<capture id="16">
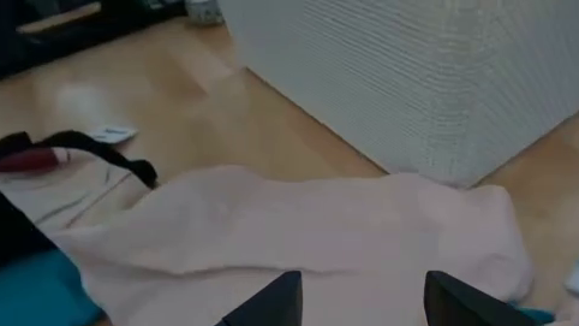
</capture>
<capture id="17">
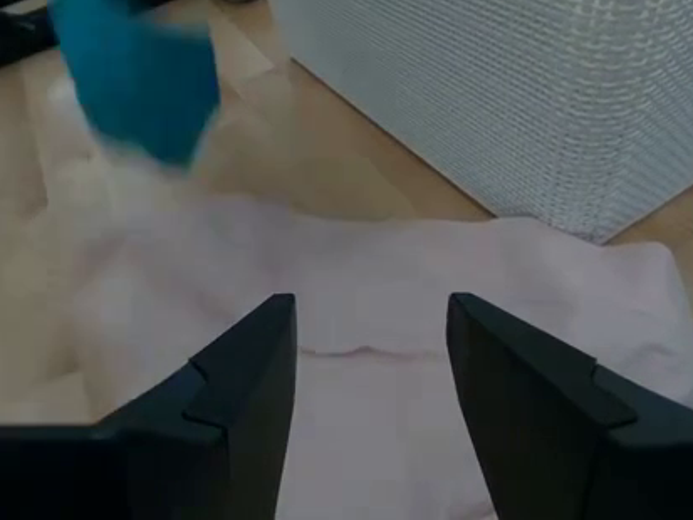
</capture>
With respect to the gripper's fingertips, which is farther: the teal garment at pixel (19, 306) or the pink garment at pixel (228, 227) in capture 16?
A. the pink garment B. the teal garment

B. the teal garment

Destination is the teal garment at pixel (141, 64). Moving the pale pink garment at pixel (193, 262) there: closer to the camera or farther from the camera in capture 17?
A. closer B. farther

A. closer

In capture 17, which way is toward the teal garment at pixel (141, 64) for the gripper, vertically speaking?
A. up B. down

A. up

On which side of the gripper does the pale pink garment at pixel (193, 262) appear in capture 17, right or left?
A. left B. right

A. left

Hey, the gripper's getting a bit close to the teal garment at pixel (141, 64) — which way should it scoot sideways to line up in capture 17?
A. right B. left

B. left

